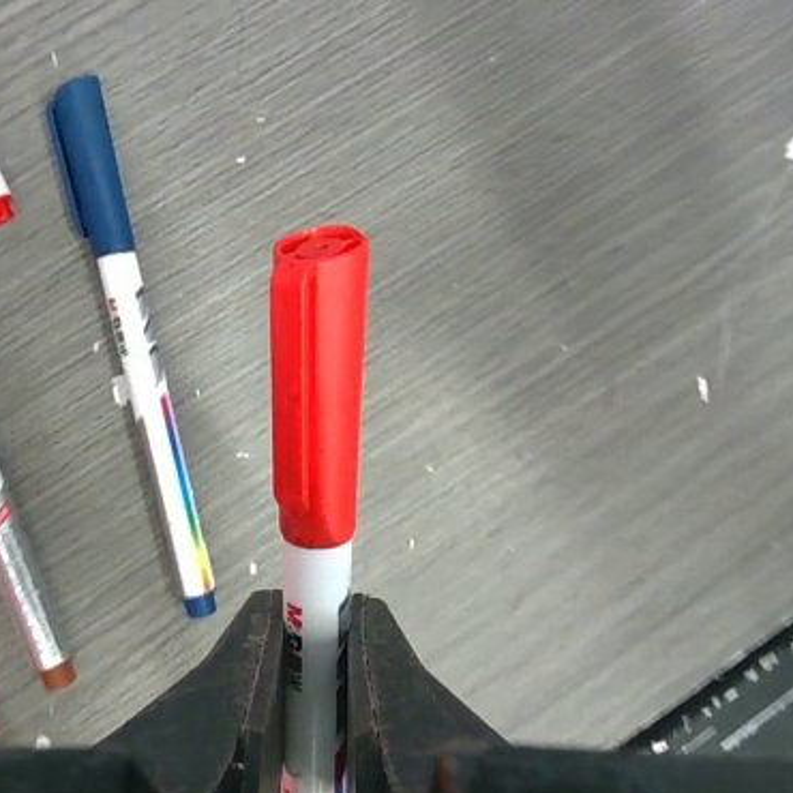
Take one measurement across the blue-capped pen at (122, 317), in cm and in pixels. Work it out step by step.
Real span ≈ 13.9 cm
Edge pixels: (69, 81), (191, 616)
Span in pixels = √((191 − 69)² + (616 − 81)²) = 549 px
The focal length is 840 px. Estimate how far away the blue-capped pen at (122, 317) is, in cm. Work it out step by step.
Distance = focal length × real span / span in pixels = 840 × 13.9 / 549 = 21.3 cm
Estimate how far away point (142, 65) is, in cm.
21.3
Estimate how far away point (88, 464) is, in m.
0.228
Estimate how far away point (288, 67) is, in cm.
22.2
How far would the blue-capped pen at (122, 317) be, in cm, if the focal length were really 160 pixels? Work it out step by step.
Distance = focal length × real span / span in pixels = 160 × 13.9 / 549 = 4.1 cm
